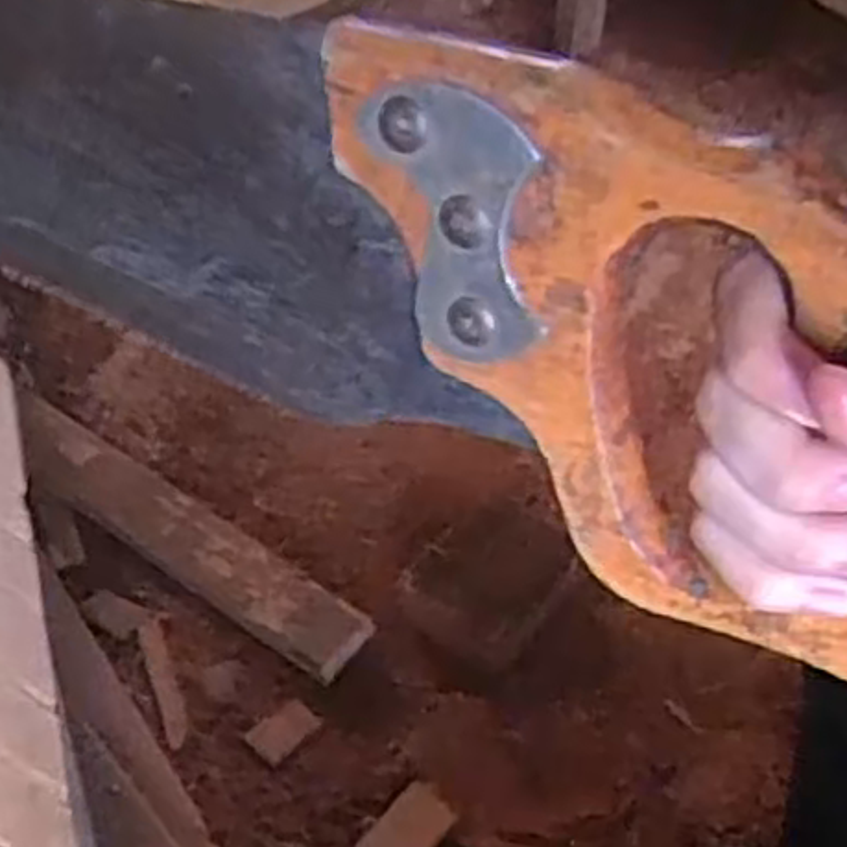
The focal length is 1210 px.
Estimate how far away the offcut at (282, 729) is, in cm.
83.4
